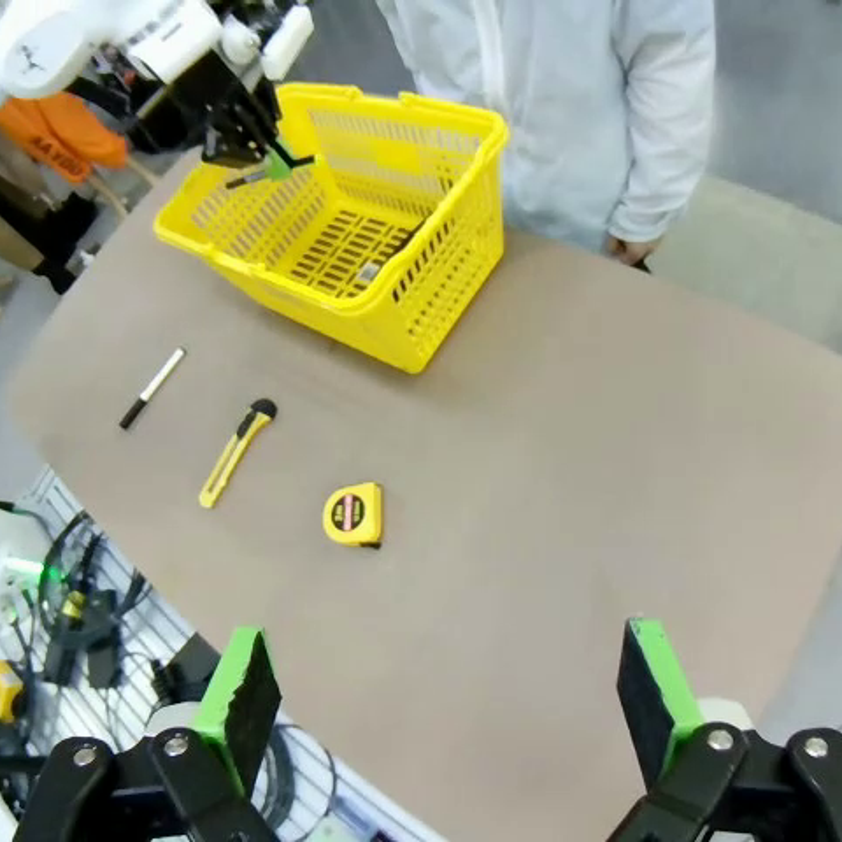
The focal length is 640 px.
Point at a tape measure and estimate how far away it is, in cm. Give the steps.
Pixel: (353, 514)
Endpoints: (353, 485), (353, 546)
Apparent size = 546 - 485 = 61 px
Real size ≈ 6.2 cm
Distance from the camera = focal length · real size / apparent size = 640 · 6.2 / 61 = 65.0 cm
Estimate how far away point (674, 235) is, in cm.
178.1
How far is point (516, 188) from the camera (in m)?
0.87
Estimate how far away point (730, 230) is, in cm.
174.1
